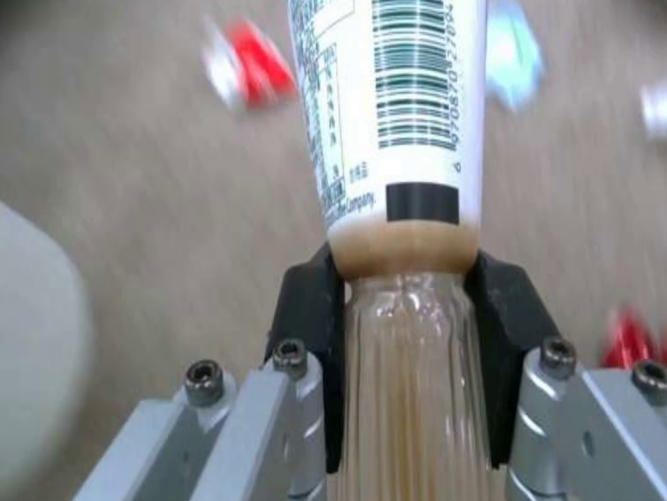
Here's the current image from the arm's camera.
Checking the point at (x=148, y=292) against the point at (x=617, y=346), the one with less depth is the point at (x=617, y=346).
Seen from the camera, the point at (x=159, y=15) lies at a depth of nine hundred twenty-four millimetres.
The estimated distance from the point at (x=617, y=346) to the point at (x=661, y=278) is ninety-six millimetres.
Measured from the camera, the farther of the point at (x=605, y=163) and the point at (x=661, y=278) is the point at (x=605, y=163).
